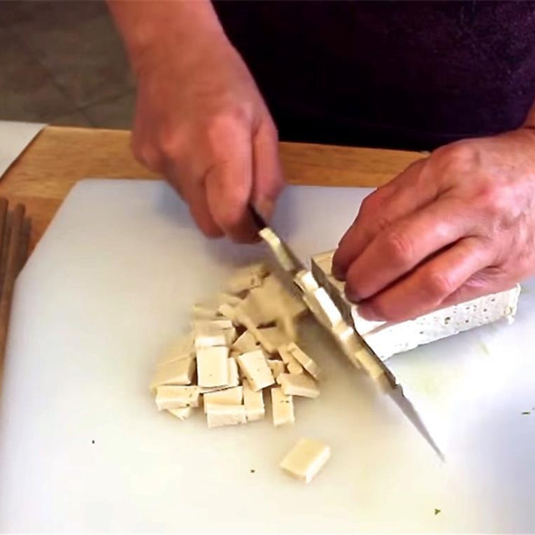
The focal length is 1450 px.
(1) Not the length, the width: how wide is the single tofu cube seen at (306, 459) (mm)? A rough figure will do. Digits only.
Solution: 21
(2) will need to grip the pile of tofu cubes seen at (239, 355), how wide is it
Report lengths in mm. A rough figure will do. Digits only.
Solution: 100
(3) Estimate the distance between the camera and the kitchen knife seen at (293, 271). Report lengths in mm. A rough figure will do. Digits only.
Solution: 886
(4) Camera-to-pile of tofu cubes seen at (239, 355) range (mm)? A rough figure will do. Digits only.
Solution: 853
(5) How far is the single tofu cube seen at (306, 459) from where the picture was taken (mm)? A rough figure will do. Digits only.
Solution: 818
